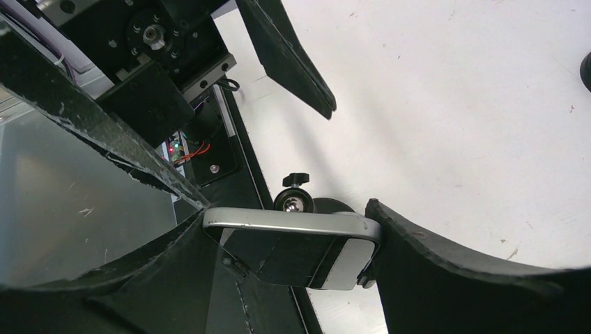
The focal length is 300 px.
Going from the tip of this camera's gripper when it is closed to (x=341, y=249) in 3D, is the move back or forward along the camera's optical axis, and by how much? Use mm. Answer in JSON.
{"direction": "back", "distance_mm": 38}

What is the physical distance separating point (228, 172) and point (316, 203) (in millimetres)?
145

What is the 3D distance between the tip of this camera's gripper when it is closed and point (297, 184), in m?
0.06

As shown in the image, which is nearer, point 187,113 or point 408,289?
point 408,289

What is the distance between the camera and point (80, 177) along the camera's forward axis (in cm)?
53.8

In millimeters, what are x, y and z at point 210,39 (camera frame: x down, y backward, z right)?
(-87, -207, -52)

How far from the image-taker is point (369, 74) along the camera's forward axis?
481 millimetres

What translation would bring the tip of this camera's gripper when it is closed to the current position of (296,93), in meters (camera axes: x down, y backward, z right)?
(-0.066, -0.049, 0.007)

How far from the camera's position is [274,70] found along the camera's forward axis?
0.20 metres

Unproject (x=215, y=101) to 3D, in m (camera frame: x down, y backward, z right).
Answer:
(-0.114, -0.531, -0.128)

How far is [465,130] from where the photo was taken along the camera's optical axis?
404 millimetres

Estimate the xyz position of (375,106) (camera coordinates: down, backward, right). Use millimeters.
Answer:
(-90, -452, 132)

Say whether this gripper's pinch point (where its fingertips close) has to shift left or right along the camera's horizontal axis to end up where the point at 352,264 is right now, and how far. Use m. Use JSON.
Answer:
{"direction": "right", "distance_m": 0.027}

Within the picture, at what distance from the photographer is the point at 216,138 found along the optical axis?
49.2 cm

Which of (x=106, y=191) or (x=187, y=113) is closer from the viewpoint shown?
(x=187, y=113)

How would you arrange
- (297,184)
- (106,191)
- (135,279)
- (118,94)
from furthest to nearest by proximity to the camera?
(106,191)
(297,184)
(118,94)
(135,279)

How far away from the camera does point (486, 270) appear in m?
0.06

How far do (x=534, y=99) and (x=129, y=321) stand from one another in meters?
0.51

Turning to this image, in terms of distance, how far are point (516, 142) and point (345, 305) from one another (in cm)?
30.2

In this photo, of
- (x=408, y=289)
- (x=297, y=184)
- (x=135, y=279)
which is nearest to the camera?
(x=135, y=279)

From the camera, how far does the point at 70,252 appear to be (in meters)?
0.48

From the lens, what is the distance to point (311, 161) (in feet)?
1.44

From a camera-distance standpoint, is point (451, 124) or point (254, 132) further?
point (254, 132)

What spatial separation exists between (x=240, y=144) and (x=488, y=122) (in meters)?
0.36

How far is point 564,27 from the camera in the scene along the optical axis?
0.43 m

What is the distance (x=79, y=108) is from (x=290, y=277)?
12.1 centimetres

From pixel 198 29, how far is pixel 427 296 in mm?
195
